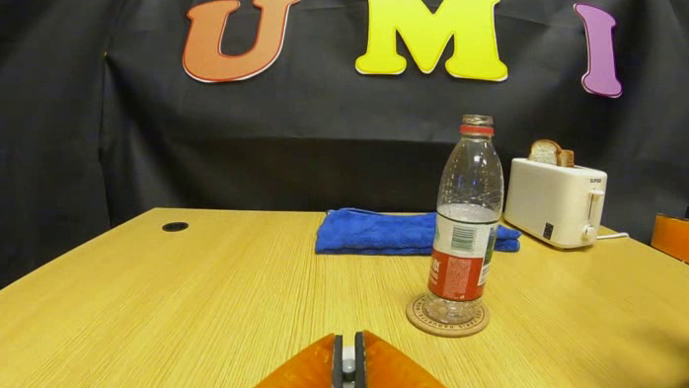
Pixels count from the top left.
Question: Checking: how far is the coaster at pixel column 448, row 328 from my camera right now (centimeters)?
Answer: 26.2 cm

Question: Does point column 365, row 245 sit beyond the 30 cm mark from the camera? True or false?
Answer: true

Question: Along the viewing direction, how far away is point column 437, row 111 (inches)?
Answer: 24.2 in

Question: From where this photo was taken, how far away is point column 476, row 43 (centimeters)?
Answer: 57.6 cm

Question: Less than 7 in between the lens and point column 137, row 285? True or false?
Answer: false

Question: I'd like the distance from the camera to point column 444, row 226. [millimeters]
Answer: 260 mm

